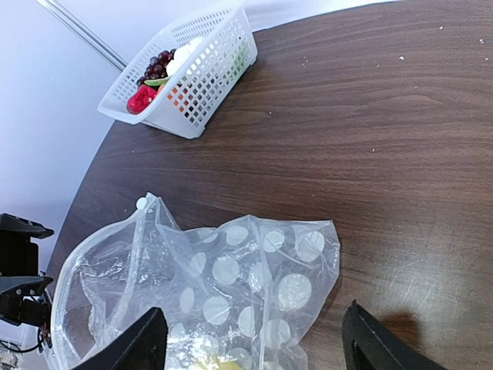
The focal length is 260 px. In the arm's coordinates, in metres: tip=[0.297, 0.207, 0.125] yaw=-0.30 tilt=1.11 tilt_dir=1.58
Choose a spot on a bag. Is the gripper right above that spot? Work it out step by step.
Bag: at (240, 288)
Going straight down, the gripper lands at: (335, 326)
Error right in the picture ≈ -0.078 m
Error up in the picture ≈ 0.042 m
Picture right, in the arm's axes = (cos(yaw), sin(yaw)) = (cos(-0.30), sin(-0.30)) = (0.955, -0.296)
Picture up, in the arm's axes = (-sin(yaw), cos(yaw)) = (0.296, 0.955)
Move = error right × picture right + error up × picture up = -0.078 × (0.955, -0.296) + 0.042 × (0.296, 0.955) = (-0.062, 0.063) m
Goal = tip + move = (0.297, 0.207) + (-0.062, 0.063) = (0.235, 0.270) m
Distance to move = √((-0.062)² + 0.063²) = 0.088 m
Lined up (within 0.02 m)? 0.088 ≥ 0.02, so no
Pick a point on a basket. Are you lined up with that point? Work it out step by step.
Basket: at (180, 111)
Going straight down, the gripper lands at: (335, 326)
Error right in the picture ≈ -0.138 m
Error up in the picture ≈ 0.265 m
Picture right, in the arm's axes = (cos(yaw), sin(yaw)) = (cos(-0.30), sin(-0.30)) = (0.955, -0.296)
Picture up, in the arm's axes = (-sin(yaw), cos(yaw)) = (0.296, 0.955)
Move = error right × picture right + error up × picture up = -0.138 × (0.955, -0.296) + 0.265 × (0.296, 0.955) = (-0.053, 0.294) m
Goal = tip + move = (0.297, 0.207) + (-0.053, 0.294) = (0.244, 0.501) m
Distance to move = √((-0.053)² + 0.294²) = 0.299 m
Lined up (within 0.02 m)? 0.299 ≥ 0.02, so no
